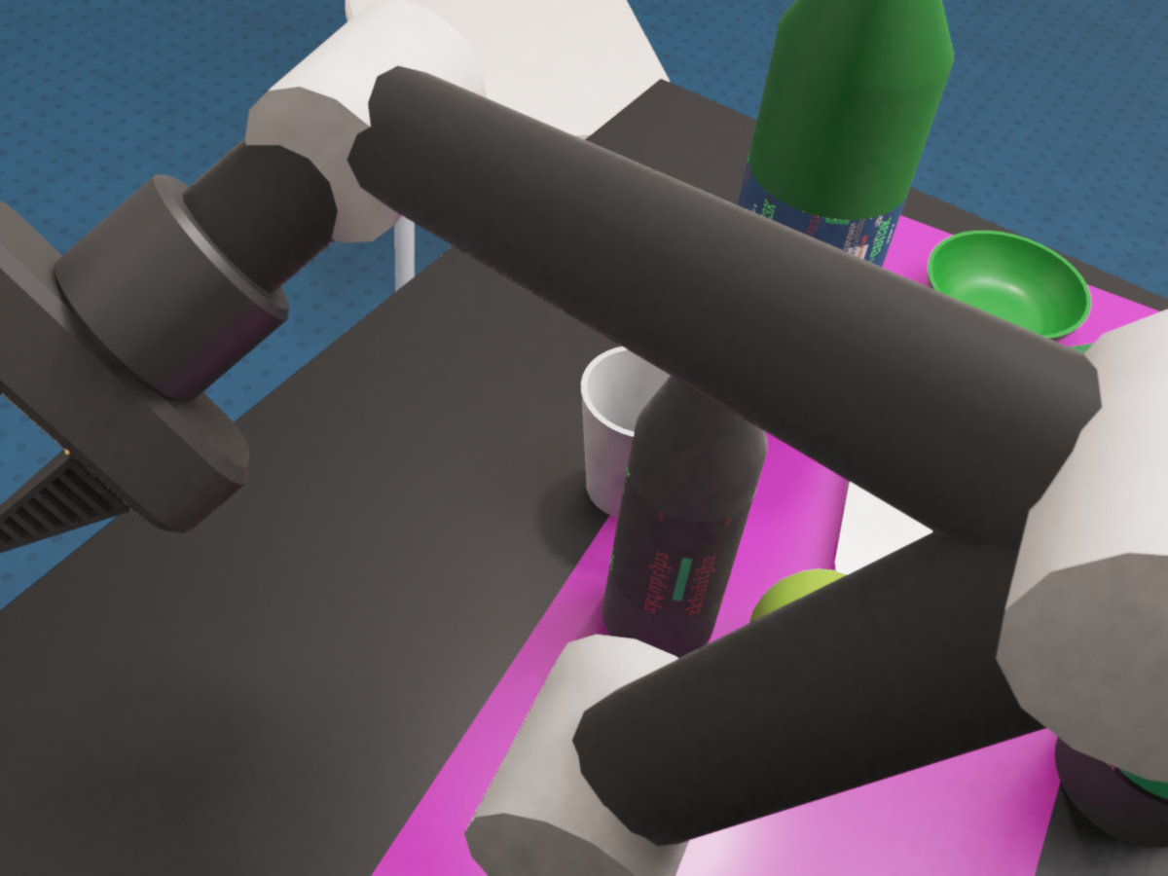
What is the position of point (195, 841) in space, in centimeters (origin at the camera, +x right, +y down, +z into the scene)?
(-17.2, 17.9, 56.8)

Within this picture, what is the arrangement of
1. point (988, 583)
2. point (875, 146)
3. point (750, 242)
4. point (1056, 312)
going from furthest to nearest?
point (1056, 312) > point (875, 146) > point (750, 242) > point (988, 583)

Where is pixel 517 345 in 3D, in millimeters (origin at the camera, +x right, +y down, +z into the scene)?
(-42, -58, 802)

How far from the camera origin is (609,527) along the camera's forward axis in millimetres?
710

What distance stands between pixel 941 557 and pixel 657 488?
293 millimetres

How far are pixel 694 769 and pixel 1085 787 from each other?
356 millimetres

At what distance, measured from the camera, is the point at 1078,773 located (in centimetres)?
61.3

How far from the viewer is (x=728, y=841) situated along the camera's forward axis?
1.939ft

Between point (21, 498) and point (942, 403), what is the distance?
365 mm

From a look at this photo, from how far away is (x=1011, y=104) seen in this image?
2.800 metres

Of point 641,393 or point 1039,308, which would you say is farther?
point 1039,308

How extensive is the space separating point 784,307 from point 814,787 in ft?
0.390

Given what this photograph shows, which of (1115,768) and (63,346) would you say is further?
(1115,768)

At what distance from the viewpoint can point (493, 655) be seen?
64.7 centimetres

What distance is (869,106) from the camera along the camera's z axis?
2.011ft

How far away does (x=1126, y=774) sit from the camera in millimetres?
583

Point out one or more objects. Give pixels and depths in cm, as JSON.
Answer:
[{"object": "bowl", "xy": [1011, 280], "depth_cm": 87.9}]

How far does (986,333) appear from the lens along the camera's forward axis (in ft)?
0.890
